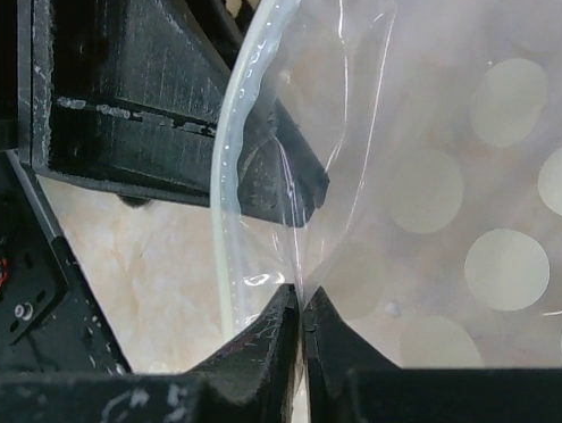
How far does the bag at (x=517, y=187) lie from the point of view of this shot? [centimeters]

Approx. 21.1 cm

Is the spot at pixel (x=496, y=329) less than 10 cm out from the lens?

No

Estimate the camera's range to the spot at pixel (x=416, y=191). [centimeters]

Approx. 23.5 cm

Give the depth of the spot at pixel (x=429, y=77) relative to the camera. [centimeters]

Approx. 24.5 cm

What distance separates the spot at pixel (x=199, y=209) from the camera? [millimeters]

Approx. 303 mm

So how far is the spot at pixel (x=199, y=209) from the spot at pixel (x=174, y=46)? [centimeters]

Approx. 18.0 cm

